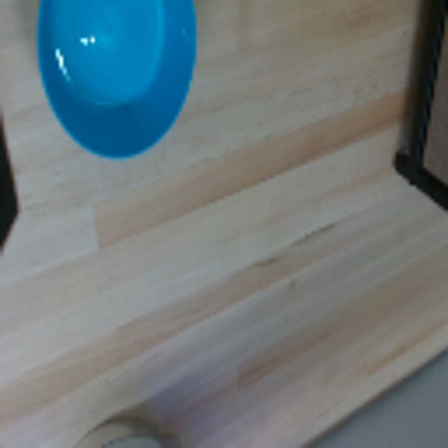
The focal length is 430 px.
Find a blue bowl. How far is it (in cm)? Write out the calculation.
Pixel: (117, 75)
Edges: (43, 78), (190, 78)
Apparent span = 190 − 43 = 147 px
Physical span ≈ 11.2 cm
Distance from the camera = focal length × physical span ÷ apparent span = 430 × 11.2 ÷ 147 = 32.8 cm
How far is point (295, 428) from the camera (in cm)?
65.7
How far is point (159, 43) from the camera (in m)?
0.365
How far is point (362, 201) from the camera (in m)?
0.562
